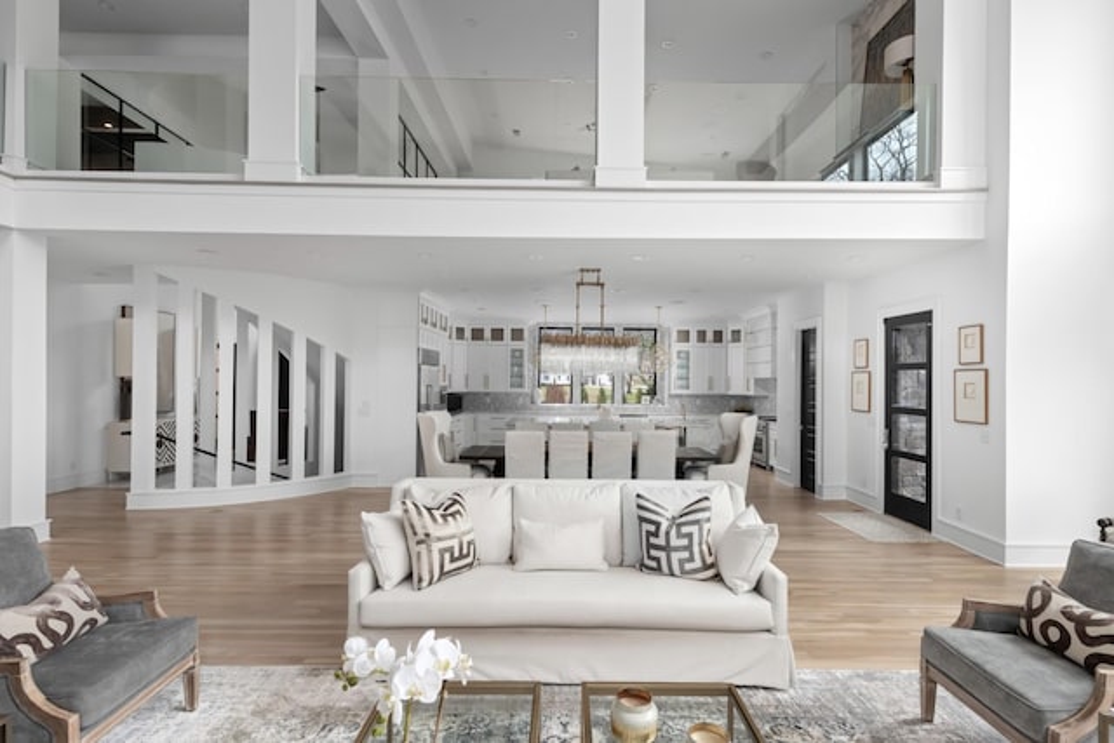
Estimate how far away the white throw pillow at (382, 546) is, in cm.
296.3
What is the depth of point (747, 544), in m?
2.92
